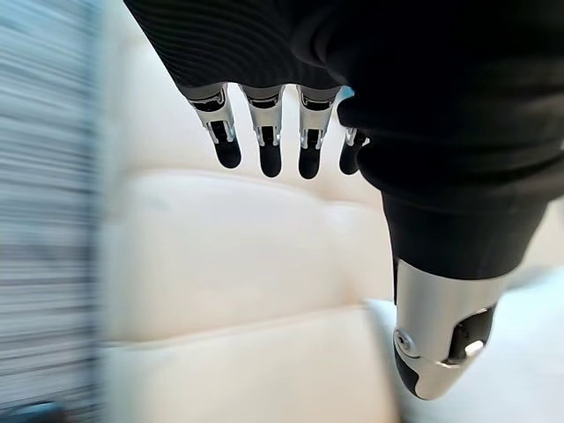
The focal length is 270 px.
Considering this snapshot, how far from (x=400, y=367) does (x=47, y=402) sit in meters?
0.62

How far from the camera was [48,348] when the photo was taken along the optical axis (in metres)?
0.48

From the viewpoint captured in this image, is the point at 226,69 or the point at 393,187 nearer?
the point at 393,187

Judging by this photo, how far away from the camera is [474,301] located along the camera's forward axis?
66 millimetres

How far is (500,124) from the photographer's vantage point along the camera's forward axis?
0.05 metres

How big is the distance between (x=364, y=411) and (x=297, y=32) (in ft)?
1.59

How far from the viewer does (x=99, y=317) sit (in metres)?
0.54

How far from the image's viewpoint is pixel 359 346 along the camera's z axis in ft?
1.46

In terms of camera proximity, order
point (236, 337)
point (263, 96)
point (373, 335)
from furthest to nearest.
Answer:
point (373, 335) > point (236, 337) > point (263, 96)

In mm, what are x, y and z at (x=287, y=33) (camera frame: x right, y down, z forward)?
(0, -45, 63)

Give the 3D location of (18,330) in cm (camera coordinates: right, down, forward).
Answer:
(-45.5, 17.5, 46.1)

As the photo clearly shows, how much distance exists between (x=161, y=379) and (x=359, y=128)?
1.015 feet

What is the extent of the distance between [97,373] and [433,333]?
2.107ft

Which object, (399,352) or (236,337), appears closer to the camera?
(399,352)

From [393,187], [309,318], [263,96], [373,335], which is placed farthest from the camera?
[373,335]

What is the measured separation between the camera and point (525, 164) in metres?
0.05

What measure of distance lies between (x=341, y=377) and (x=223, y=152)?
36.9cm

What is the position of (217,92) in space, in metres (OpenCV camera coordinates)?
(-0.030, -0.057, 0.118)

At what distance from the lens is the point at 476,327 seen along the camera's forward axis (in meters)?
0.07

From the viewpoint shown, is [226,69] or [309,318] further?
[309,318]

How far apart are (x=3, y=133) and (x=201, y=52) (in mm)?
702

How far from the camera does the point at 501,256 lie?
0.06 m

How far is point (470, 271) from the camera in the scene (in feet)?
0.20
